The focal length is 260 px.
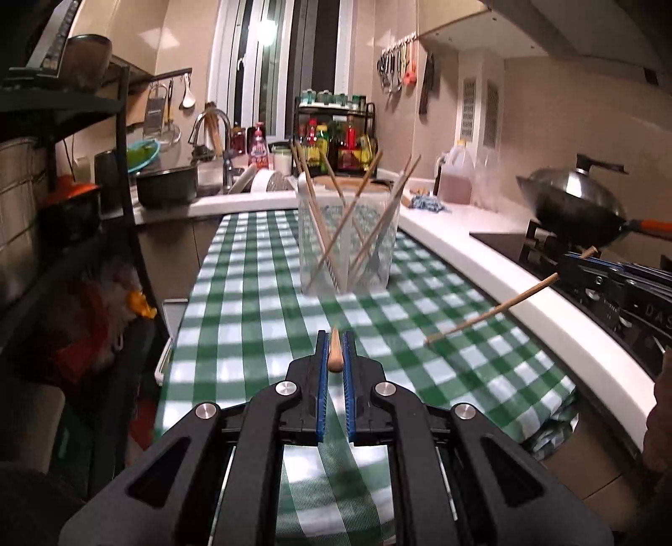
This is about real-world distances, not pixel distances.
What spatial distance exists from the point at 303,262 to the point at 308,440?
31.5 centimetres

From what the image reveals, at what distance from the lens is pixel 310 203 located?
324 mm

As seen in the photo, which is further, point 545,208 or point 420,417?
point 545,208

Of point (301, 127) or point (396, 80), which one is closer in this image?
point (396, 80)

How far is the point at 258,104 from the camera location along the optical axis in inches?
44.81

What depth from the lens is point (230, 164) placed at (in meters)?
1.04

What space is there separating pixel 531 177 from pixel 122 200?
45.15 inches

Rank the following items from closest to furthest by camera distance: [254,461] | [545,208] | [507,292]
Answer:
1. [254,461]
2. [507,292]
3. [545,208]

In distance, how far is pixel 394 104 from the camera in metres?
0.97

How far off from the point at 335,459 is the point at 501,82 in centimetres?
129.7

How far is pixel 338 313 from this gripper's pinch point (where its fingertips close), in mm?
228

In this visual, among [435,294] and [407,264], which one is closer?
[435,294]

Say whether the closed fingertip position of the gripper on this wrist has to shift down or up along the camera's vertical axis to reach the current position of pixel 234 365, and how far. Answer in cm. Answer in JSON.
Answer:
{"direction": "down", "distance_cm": 6.8}

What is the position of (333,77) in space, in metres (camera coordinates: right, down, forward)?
(-0.021, -1.096, 1.145)

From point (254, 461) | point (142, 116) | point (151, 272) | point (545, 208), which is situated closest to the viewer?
point (254, 461)

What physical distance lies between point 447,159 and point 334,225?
72.3 centimetres

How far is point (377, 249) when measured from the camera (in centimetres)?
38.6

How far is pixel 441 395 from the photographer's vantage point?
0.777 feet

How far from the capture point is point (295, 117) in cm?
111.8

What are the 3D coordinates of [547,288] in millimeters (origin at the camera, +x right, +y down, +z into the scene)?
(364, 27, 338)

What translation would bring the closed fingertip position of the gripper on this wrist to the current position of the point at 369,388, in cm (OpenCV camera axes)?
(1.1, 0.4, -4.9)

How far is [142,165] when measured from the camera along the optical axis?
0.83 m

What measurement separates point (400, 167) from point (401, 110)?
265 mm

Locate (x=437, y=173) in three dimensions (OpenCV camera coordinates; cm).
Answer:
(39.4, -38.9, 90.3)

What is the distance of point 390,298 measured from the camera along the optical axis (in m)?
0.40

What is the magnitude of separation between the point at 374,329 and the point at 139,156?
1182 mm

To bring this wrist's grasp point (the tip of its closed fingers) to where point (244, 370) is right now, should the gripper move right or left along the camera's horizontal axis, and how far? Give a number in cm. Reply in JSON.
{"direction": "left", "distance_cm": 10.1}
